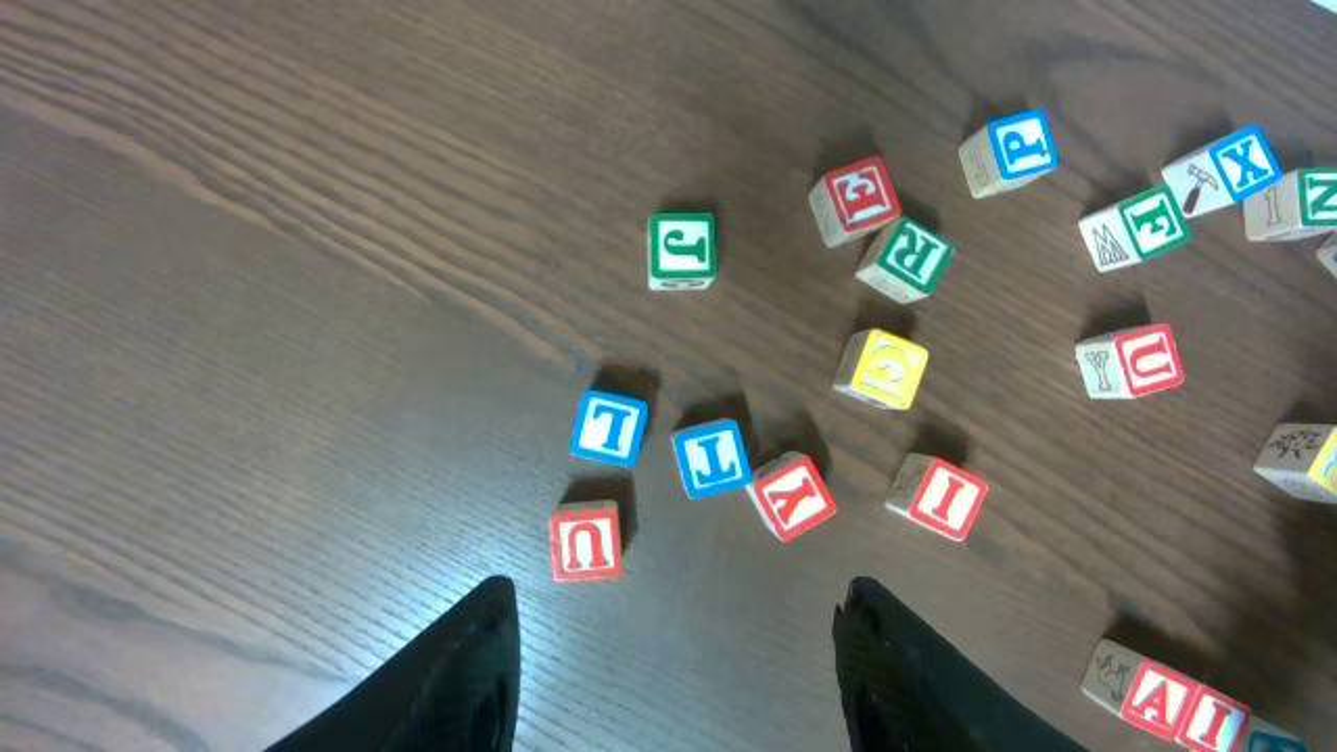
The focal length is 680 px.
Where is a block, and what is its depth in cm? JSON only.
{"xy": [880, 374], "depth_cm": 31.5}
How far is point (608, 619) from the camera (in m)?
0.33
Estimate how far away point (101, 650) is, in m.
0.32
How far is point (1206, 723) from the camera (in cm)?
31.9
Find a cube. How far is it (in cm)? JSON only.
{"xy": [1010, 153], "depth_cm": 32.3}
